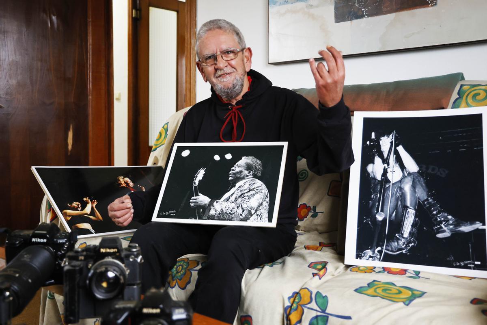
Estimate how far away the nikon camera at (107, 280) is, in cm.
66.5
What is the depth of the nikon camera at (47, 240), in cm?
79.8
